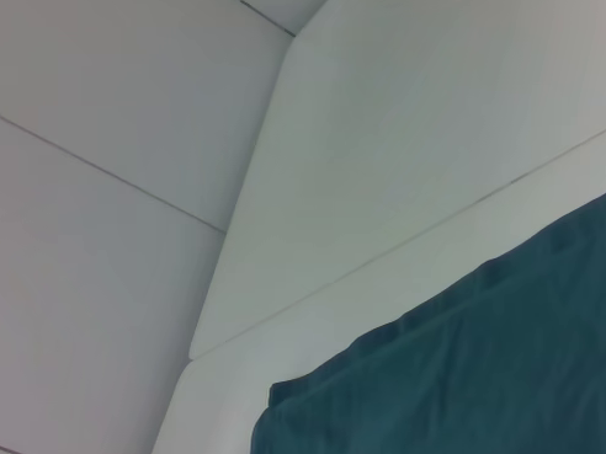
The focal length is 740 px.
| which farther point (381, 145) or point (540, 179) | Point (381, 145) |
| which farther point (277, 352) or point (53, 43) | Point (53, 43) |
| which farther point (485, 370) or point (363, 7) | Point (363, 7) |
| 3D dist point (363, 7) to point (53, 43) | 17 inches |
